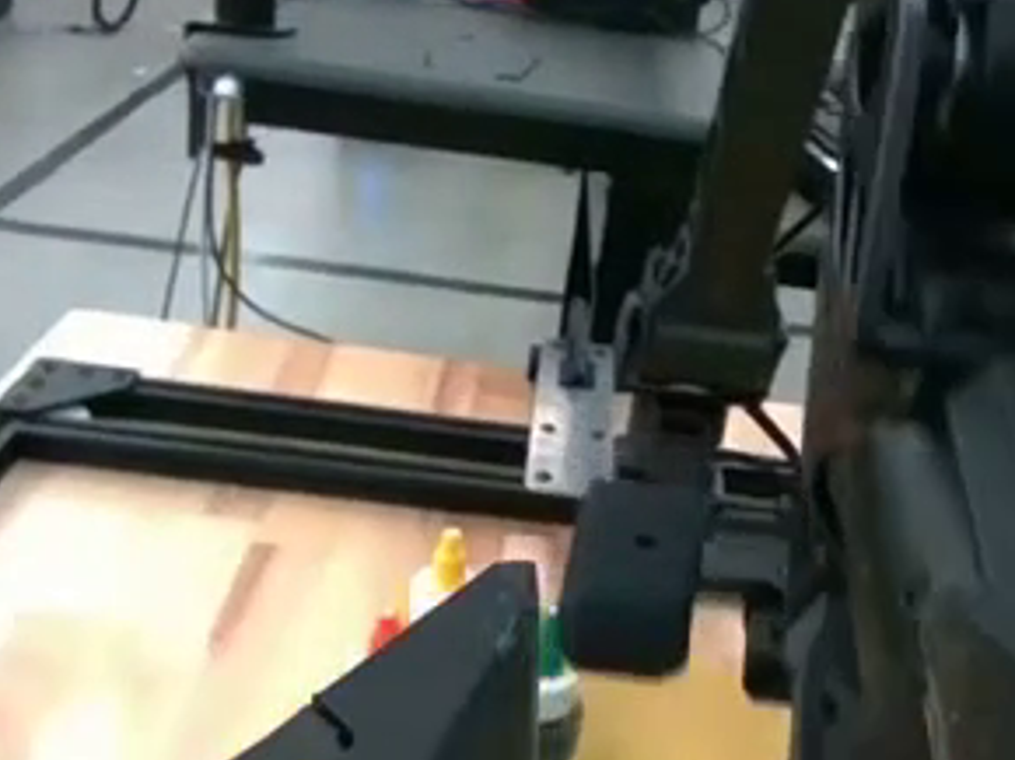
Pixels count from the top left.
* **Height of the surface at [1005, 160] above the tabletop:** 0.332 m
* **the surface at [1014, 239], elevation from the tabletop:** 0.318 m
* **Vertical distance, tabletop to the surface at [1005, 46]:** 0.351 m
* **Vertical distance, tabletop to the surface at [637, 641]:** 0.170 m
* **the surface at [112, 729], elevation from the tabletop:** 0.000 m
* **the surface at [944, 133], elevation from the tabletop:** 0.334 m
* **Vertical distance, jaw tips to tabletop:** 0.316 m
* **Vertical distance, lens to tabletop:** 0.387 m
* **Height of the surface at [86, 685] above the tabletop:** 0.000 m
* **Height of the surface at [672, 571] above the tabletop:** 0.182 m
